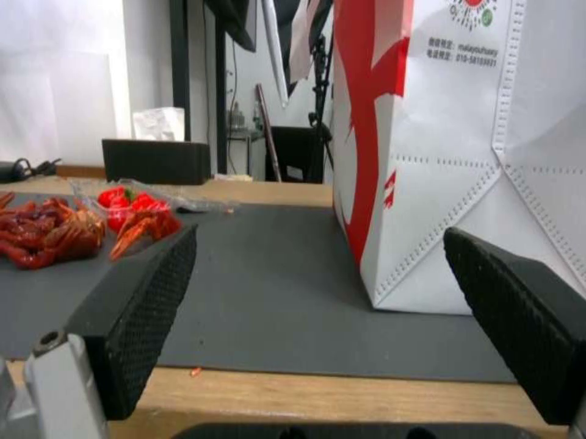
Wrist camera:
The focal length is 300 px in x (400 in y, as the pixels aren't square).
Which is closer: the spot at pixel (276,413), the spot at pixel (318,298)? spot at pixel (276,413)
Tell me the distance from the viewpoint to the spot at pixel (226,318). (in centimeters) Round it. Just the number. 24
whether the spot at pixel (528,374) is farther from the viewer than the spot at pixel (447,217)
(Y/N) N
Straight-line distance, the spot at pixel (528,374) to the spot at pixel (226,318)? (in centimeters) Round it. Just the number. 20
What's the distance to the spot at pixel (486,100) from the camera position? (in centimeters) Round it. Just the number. 23
